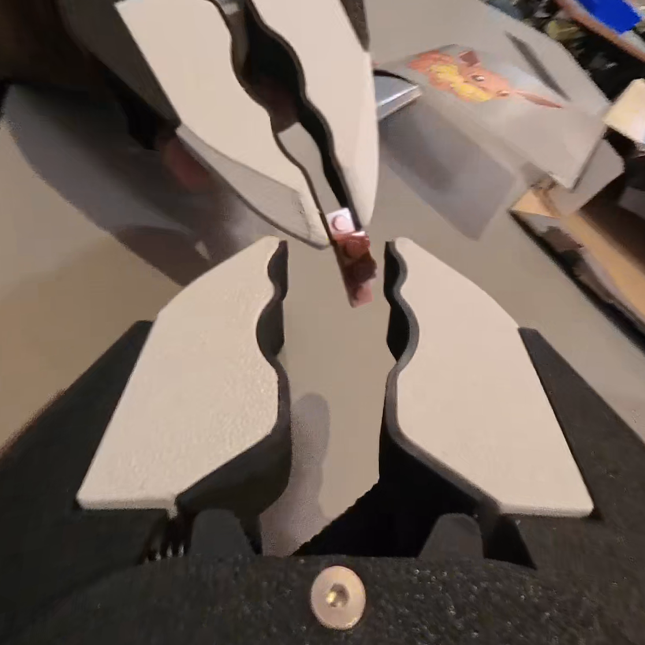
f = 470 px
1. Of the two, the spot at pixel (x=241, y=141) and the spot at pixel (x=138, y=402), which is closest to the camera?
The spot at pixel (x=138, y=402).
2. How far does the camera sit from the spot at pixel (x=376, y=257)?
10.2 in.
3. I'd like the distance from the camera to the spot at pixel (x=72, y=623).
2.1 in.
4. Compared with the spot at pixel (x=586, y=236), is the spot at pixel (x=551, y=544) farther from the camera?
No.
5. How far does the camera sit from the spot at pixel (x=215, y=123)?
5.2 in.
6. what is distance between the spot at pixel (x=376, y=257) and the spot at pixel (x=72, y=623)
8.8 in.
